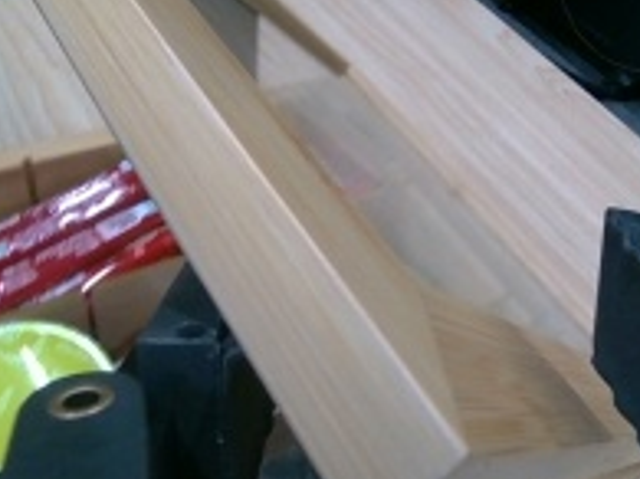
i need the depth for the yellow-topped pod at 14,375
23.2 cm
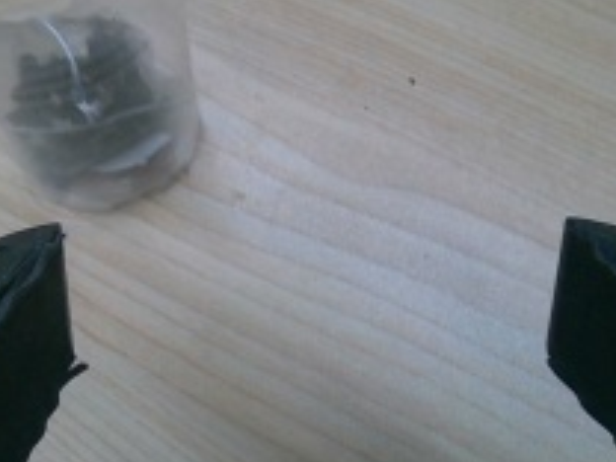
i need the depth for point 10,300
7.3 cm
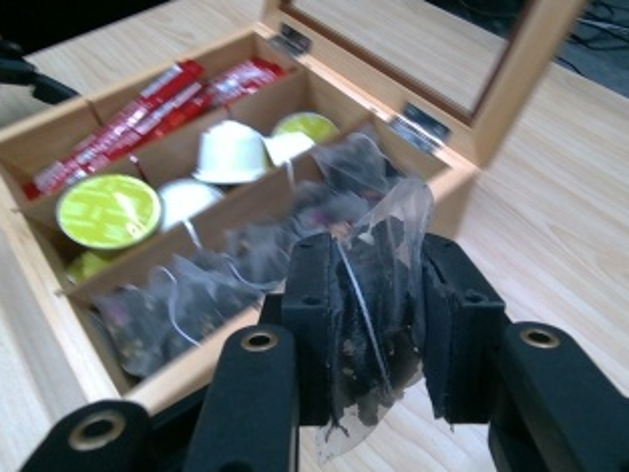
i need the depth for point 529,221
31.6 cm
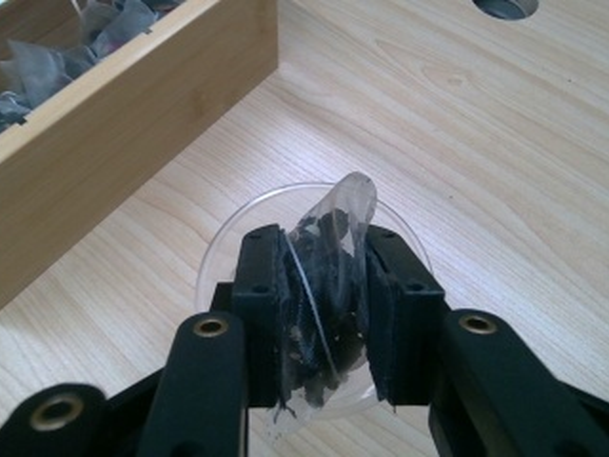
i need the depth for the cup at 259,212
23.5 cm
